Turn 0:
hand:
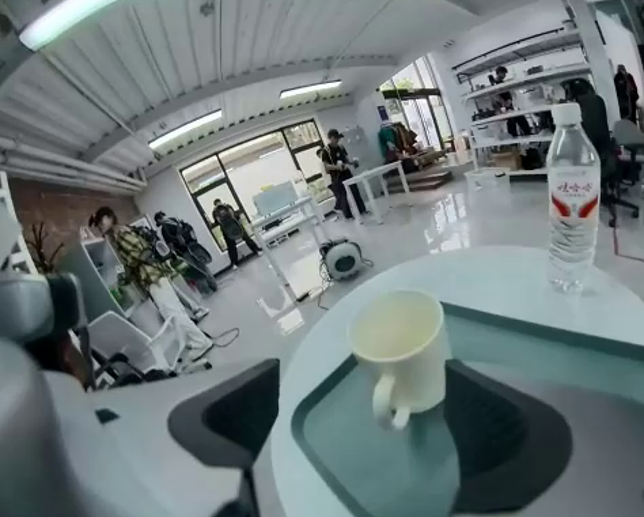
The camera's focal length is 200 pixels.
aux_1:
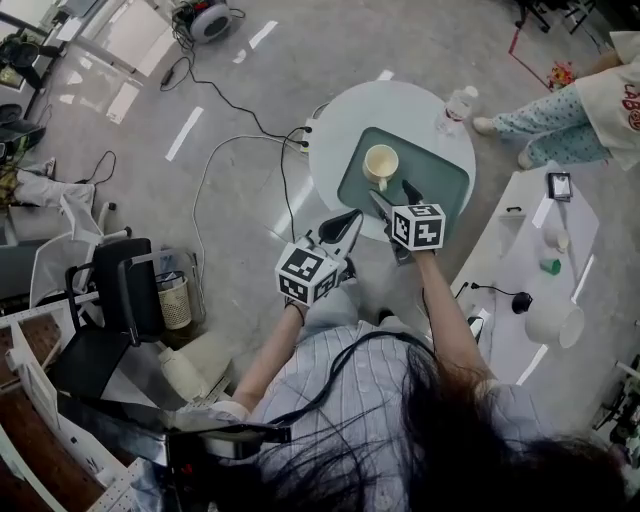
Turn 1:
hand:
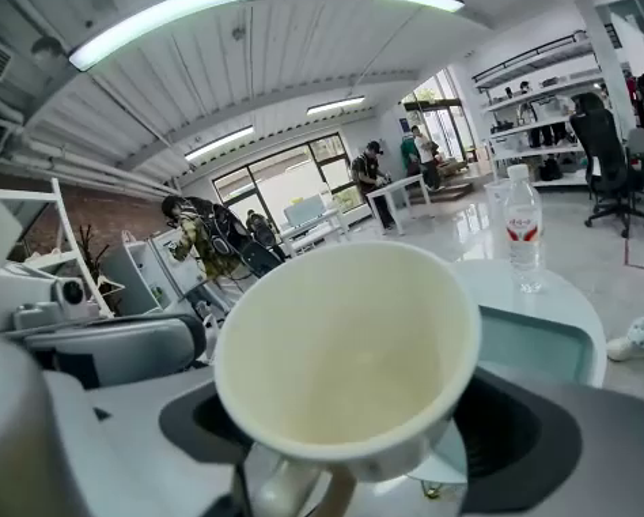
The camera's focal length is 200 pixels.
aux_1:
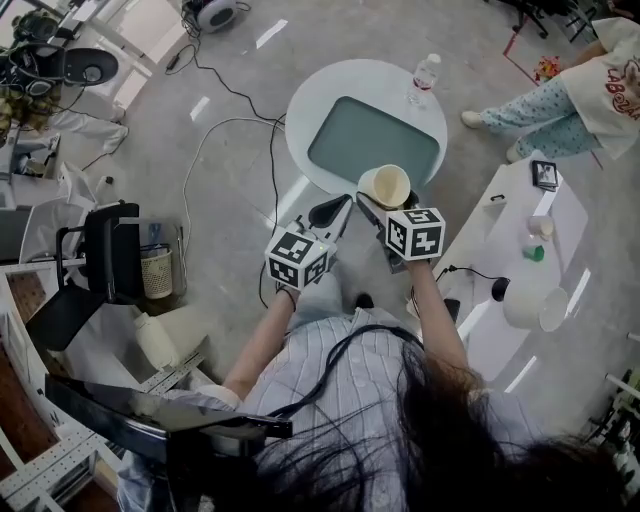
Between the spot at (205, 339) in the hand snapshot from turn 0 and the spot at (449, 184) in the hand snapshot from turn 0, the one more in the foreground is the spot at (205, 339) in the hand snapshot from turn 0.
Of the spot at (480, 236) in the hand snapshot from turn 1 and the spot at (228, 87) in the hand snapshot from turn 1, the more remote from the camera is the spot at (228, 87) in the hand snapshot from turn 1.
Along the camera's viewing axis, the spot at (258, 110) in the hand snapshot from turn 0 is 3.80 metres out.
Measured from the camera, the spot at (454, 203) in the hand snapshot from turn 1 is 3.27 metres away.
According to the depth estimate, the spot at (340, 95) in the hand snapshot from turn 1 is 3.53 metres from the camera.
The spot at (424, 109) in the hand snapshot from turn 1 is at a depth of 4.41 metres.
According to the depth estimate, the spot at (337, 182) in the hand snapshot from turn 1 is 5.10 metres from the camera.
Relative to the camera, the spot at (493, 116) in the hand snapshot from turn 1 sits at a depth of 2.24 metres.
